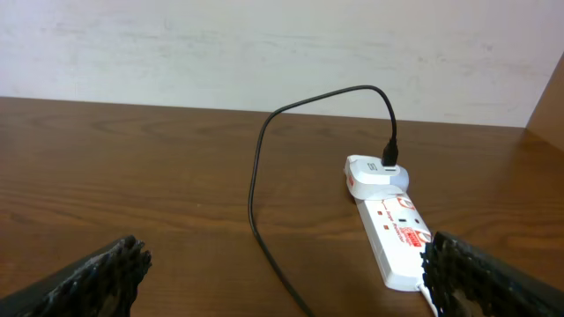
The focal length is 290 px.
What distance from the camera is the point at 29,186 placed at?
364mm

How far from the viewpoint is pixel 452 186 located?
414 mm

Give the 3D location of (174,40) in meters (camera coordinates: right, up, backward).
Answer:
(-0.197, 0.219, -0.537)

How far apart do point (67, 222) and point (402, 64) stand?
0.583m

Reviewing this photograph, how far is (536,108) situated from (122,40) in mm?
837

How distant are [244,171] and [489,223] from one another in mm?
323

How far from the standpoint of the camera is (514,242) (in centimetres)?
32.5

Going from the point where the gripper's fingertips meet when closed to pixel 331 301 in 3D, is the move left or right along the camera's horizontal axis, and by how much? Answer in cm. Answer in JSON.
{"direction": "right", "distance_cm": 4.7}

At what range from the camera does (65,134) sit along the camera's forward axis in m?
0.482

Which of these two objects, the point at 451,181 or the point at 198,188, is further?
the point at 451,181

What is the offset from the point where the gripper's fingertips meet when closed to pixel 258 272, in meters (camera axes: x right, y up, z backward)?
(-0.020, -0.076, -0.179)

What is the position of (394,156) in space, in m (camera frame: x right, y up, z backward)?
(0.140, 0.001, -0.348)

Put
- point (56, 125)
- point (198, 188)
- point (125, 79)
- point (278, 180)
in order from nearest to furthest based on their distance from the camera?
point (198, 188)
point (278, 180)
point (56, 125)
point (125, 79)

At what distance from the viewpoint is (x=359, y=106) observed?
1.949 ft

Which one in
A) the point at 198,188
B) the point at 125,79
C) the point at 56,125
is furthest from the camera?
the point at 125,79

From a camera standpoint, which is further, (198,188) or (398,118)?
(398,118)

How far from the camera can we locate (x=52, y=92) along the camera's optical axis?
59.3 centimetres

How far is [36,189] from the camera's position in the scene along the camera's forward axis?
0.360 m

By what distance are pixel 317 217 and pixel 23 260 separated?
0.994ft

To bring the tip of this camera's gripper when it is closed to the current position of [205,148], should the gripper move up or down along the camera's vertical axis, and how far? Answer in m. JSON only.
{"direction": "up", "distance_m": 0.049}

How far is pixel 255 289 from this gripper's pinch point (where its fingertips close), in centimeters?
18.7

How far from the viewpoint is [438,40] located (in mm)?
524

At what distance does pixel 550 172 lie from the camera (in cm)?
46.0

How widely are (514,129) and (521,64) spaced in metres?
0.135

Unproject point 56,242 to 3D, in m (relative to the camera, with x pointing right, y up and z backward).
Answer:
(-0.230, -0.089, -0.293)

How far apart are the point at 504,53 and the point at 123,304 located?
694 millimetres

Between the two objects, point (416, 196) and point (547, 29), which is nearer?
point (416, 196)
